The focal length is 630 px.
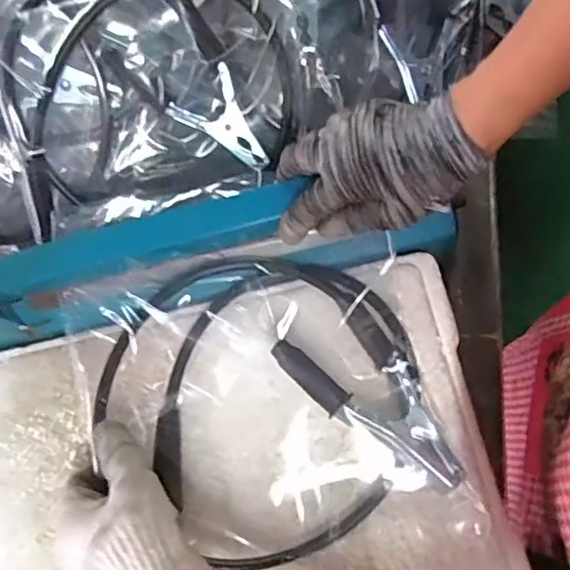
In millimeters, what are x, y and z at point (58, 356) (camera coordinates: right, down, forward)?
(-173, 55, 482)

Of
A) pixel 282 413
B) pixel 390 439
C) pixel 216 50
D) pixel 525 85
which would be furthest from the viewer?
pixel 216 50

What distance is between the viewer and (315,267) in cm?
48.4

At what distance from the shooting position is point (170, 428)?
43.9 centimetres

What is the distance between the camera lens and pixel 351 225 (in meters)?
0.427

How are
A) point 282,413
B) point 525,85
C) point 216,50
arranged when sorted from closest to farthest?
point 525,85, point 282,413, point 216,50

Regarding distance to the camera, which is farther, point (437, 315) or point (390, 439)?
point (437, 315)

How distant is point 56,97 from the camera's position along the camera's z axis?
20.20 inches

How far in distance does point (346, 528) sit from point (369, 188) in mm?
233

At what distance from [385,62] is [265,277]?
0.710ft

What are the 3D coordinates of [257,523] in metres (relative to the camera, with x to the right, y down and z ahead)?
(-0.019, 0.167, 0.438)

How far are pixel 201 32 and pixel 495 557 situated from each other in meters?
0.442

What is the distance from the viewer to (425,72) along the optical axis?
0.507 metres

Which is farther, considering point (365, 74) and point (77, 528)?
point (365, 74)

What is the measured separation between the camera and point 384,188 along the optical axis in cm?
40.3

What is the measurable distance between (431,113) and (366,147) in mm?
48

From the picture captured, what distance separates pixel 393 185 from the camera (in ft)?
1.319

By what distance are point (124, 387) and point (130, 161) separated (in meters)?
0.199

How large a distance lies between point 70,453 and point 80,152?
25.1 cm

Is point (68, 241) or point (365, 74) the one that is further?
point (365, 74)

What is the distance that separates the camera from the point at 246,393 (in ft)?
1.505

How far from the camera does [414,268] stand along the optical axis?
482mm

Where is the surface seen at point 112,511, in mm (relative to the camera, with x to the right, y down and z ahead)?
(-100, 132, 364)
